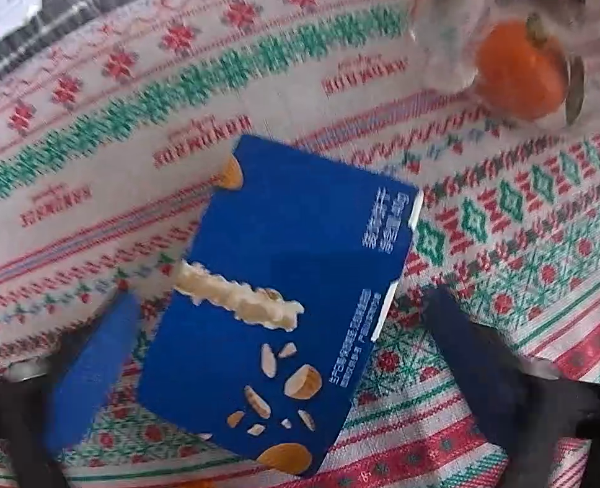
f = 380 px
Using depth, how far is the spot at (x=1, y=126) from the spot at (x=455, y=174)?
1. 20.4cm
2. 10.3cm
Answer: 1
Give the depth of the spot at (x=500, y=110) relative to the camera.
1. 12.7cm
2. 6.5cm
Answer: 1
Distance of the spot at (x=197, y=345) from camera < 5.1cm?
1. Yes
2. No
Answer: 2
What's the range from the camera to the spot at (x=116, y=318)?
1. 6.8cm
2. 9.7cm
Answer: 2
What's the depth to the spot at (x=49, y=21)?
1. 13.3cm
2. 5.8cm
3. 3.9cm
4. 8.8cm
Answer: 1
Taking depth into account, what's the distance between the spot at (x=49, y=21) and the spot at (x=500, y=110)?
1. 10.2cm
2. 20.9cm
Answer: 2
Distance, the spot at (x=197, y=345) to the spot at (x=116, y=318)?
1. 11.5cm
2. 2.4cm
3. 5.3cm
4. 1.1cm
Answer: 2
